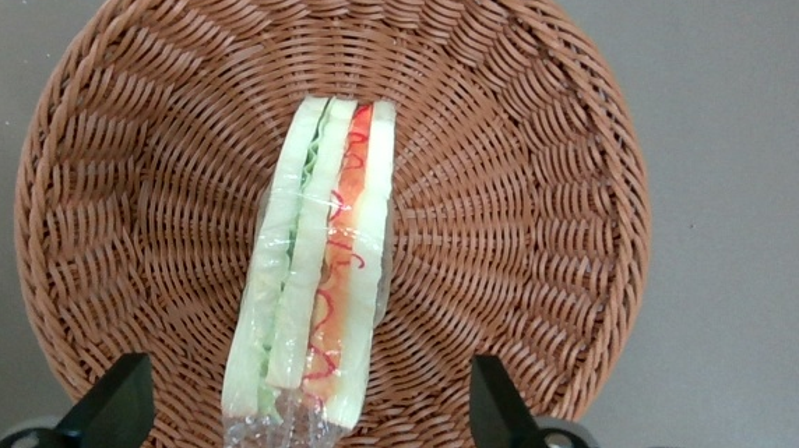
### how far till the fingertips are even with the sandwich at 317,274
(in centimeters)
4.6 centimeters.

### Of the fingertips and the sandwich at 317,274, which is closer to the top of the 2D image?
The sandwich at 317,274.

